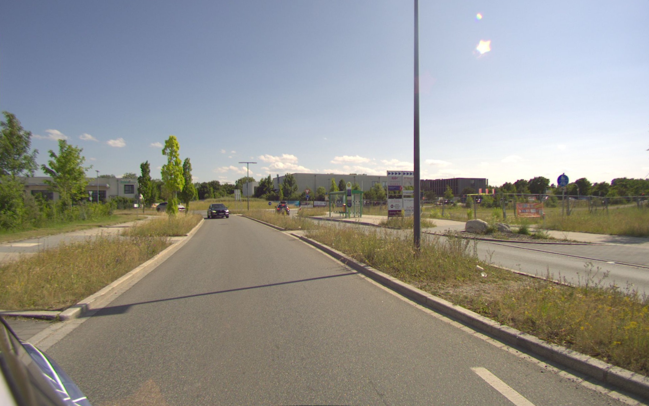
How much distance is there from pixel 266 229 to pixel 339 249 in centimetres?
1220

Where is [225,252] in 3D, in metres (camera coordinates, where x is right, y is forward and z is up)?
(-3.03, 10.83, -1.58)

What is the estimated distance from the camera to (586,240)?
1251 centimetres

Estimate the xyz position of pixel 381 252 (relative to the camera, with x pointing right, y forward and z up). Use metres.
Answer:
(1.24, 6.81, -0.99)

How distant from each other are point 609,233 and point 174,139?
24612 mm

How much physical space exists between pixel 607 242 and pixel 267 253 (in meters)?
11.7

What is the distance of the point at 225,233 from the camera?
61.4ft

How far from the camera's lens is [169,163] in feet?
76.2

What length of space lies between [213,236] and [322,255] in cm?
958

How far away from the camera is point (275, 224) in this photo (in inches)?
850

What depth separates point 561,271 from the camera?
703cm

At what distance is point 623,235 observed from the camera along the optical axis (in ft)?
43.6

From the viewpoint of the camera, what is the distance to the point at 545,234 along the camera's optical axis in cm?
1343

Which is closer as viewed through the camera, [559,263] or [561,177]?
[559,263]

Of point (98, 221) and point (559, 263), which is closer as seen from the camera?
point (559, 263)

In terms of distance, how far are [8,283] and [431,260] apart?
25.4ft

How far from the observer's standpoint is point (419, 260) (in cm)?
661

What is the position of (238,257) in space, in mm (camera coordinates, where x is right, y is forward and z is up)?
(-2316, 9593, -1534)

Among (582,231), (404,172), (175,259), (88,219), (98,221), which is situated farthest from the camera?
(98,221)

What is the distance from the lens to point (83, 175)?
27805 millimetres

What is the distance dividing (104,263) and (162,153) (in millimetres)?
17163

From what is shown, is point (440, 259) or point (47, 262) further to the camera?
point (47, 262)

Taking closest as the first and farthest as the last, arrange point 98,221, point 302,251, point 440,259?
point 440,259, point 302,251, point 98,221
